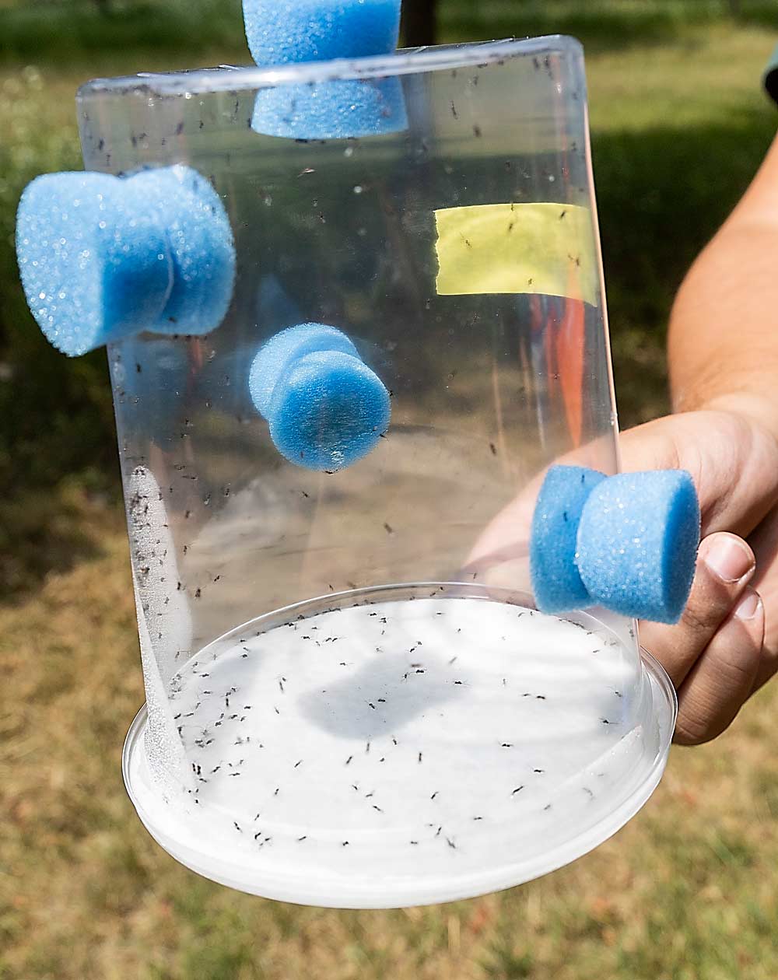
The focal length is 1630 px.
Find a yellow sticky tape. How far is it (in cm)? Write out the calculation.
Pixel: (517, 250)
Edge pixels: (437, 246), (594, 253)
Size in the image = √((594 − 437)² + (253 − 246)²) = 157 px
Physical size ≈ 3.9 cm
Depth = focal length × physical size ÷ size in the image = 1630 × 3.9 ÷ 157 = 40.5 cm
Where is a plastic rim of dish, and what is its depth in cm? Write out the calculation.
Pixel: (393, 889)
Edge pixels: (150, 830), (656, 787)
Size in the image = √((656 − 150)² + (830 − 787)²) = 508 px
Physical size ≈ 11.2 cm
Depth = focal length × physical size ÷ size in the image = 1630 × 11.2 ÷ 508 = 35.9 cm
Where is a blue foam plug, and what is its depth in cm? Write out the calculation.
Pixel: (124, 255)
Edge pixels: (19, 259), (234, 253)
Size in the image = √((234 − 19)² + (259 − 253)²) = 215 px
Physical size ≈ 4.6 cm
Depth = focal length × physical size ÷ size in the image = 1630 × 4.6 ÷ 215 = 34.9 cm
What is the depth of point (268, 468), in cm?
46.2
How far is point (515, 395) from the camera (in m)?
0.46
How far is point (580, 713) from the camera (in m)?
0.41
